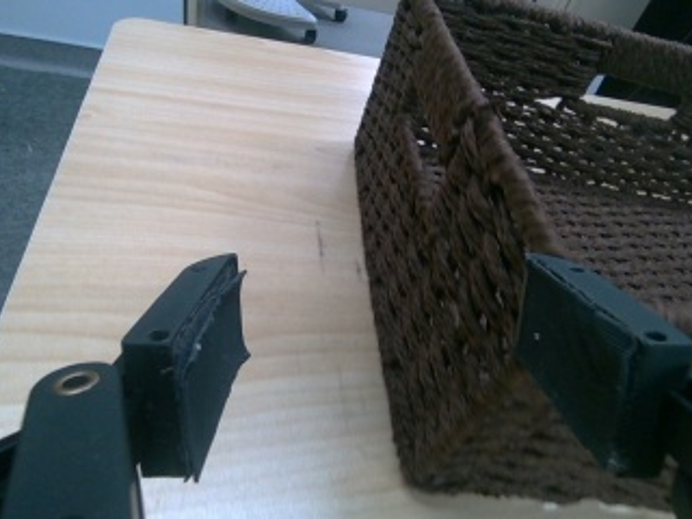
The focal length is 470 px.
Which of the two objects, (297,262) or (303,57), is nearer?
(297,262)

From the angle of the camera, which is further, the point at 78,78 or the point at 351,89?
the point at 78,78

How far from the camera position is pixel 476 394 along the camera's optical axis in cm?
14.6

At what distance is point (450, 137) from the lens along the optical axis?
0.601 ft

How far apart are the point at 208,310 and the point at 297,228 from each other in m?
0.20

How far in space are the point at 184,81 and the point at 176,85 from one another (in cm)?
1.1

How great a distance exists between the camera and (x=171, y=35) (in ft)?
1.36

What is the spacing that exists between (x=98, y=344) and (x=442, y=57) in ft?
0.64

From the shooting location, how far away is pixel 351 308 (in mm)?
249

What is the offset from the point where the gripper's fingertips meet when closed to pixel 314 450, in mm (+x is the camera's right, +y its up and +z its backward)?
(-19, -71, -79)

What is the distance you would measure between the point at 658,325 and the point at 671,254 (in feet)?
1.05

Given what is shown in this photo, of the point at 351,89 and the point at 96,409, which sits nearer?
the point at 96,409

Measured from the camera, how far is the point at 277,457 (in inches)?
7.35

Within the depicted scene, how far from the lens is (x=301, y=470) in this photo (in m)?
0.19

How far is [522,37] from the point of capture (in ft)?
1.00

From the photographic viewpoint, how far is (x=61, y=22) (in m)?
1.35

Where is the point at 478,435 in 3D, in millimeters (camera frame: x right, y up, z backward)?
(44, -58, -155)

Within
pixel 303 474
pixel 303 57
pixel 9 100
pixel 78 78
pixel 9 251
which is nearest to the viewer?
pixel 303 474

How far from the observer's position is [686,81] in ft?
1.07

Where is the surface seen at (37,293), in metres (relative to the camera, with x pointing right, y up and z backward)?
(-0.141, -0.015, -0.208)

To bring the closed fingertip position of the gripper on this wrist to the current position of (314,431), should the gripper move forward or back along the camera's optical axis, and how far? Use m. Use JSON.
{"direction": "forward", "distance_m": 0.084}

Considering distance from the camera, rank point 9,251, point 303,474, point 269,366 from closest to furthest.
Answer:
1. point 303,474
2. point 269,366
3. point 9,251

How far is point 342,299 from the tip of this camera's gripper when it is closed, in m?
0.14

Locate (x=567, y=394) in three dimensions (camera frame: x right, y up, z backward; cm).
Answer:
(3.8, -2.3, -8.2)

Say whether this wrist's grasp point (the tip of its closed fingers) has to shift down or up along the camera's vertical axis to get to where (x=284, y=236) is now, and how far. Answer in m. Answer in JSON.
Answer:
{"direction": "up", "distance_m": 0.021}

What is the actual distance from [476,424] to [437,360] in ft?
0.10

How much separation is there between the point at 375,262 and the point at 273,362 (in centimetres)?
8.1
